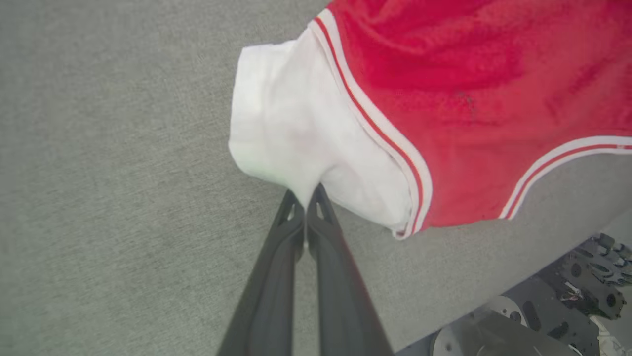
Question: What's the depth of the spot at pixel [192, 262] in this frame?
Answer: 0.153 m

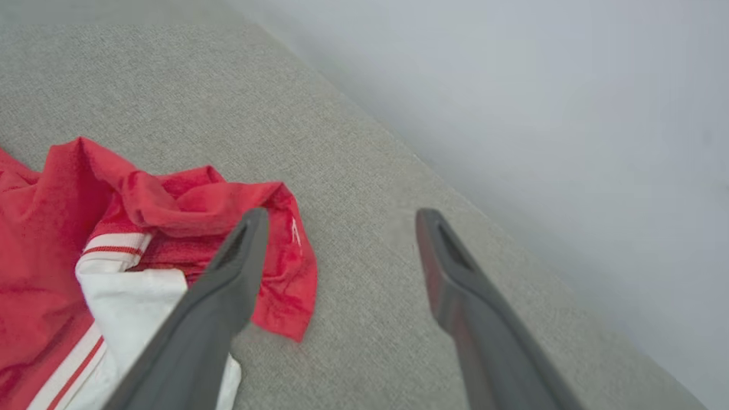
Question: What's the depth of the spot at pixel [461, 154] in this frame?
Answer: 0.548 m

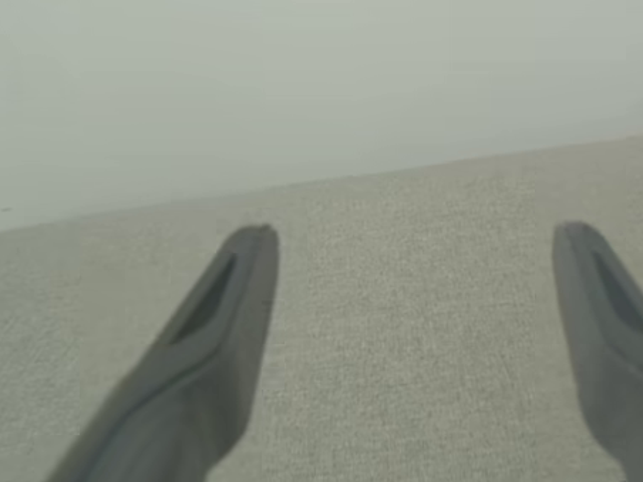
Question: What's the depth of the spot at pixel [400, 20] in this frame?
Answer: 0.626 m

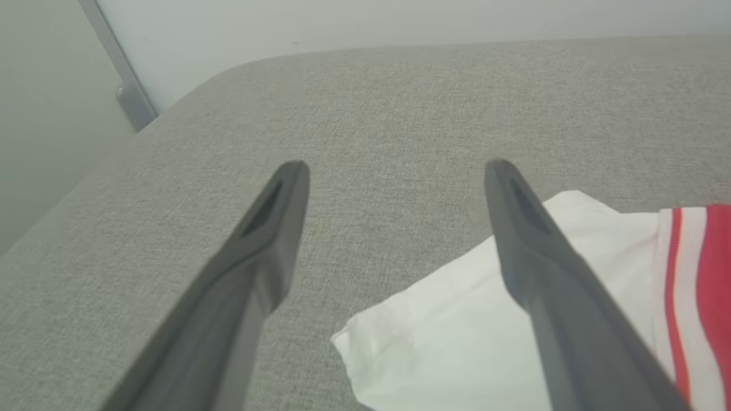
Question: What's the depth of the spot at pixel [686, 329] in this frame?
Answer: 0.164 m

